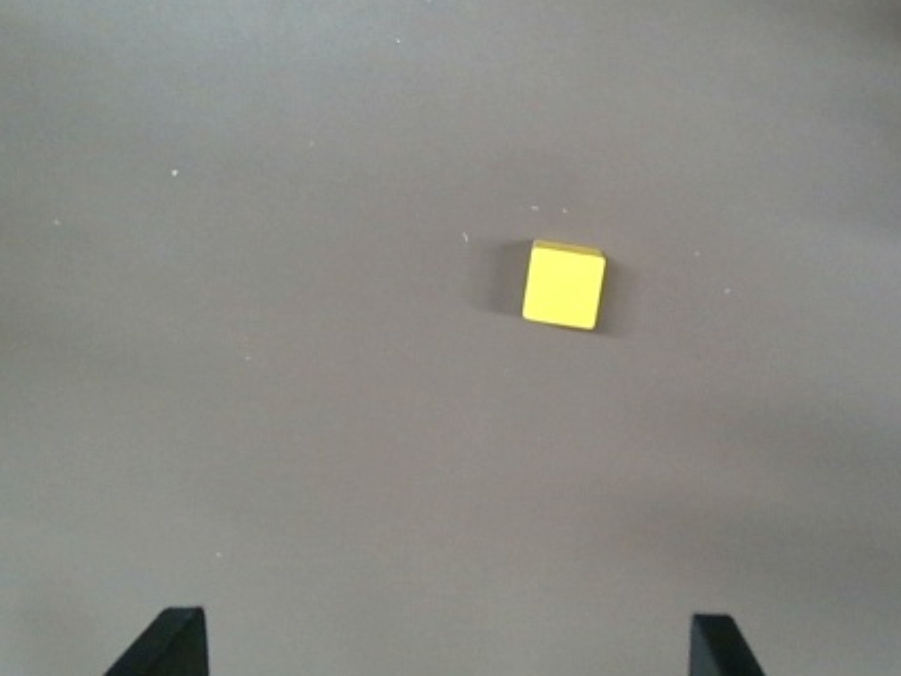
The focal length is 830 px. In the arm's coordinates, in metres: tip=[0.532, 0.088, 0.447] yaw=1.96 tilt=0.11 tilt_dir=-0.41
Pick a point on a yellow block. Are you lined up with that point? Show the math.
Yellow block: pixel (564, 279)
Going straight down, the gripper lands at: (537, 306)
Gap right in the picture ≈ 0.019 m
Gap up in the picture ≈ 0.019 m
Picture right, in the arm's axes = (cos(yaw), sin(yaw)) = (cos(1.96), sin(1.96)) = (-0.379, 0.925)
Picture up, in the arm's axes = (-sin(yaw), cos(yaw)) = (-0.925, -0.379)
Move = gap right × picture right + gap up × picture up = 0.019 × (-0.379, 0.925) + 0.019 × (-0.925, -0.379) = (-0.025, 0.010) m
Goal = tip + move = (0.532, 0.088) + (-0.025, 0.010) = (0.507, 0.098) m
Length of the move = √((-0.025)² + 0.010²) = 0.027 m
Lined up (within 0.02 m)? 0.027 ≥ 0.02, so no
